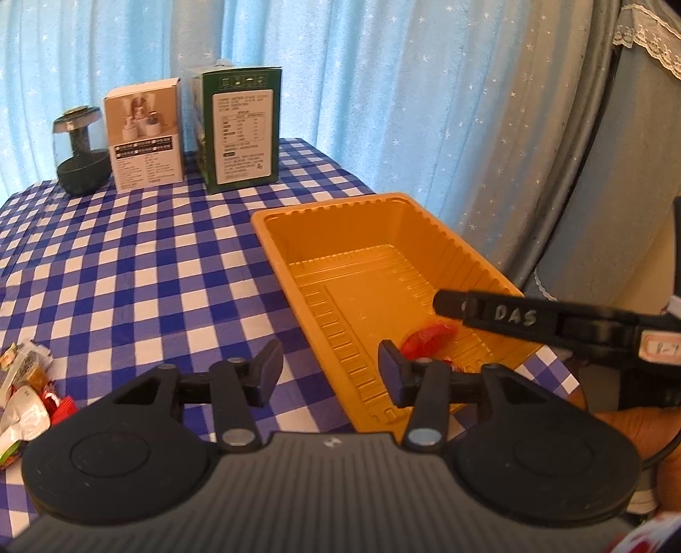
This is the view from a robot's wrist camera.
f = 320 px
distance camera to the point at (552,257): 103.5 centimeters
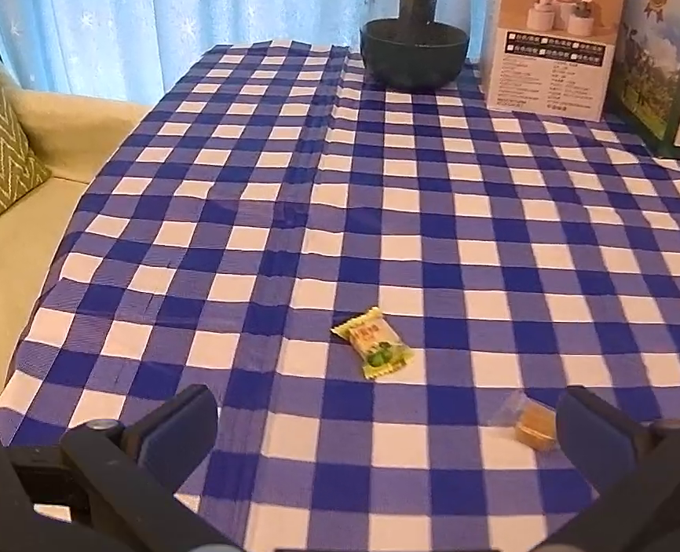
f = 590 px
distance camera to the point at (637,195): 47.9 centimeters
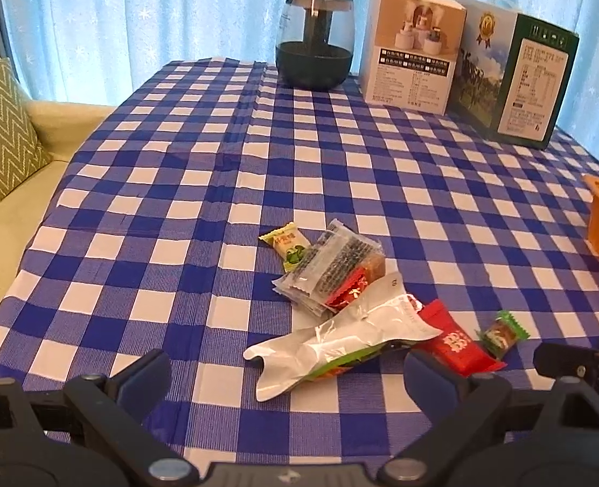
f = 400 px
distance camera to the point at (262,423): 20.8 centimeters
